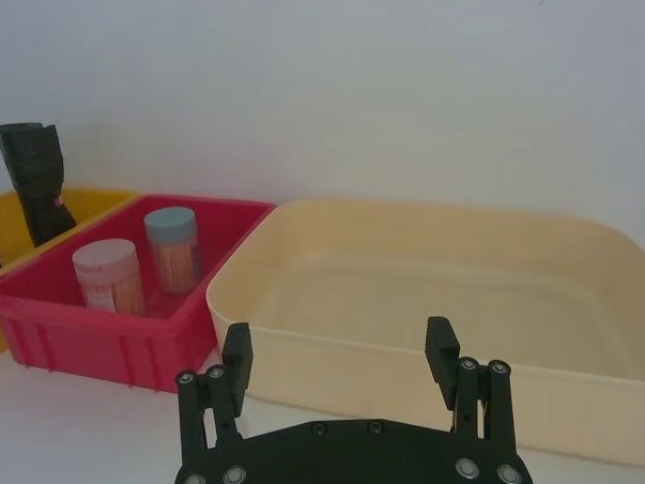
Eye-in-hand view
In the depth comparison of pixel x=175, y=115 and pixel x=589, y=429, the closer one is pixel x=589, y=429.
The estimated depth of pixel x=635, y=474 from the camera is 275 mm.
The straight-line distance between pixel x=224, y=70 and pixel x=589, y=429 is 474 mm.
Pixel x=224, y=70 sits 478 mm from the camera.
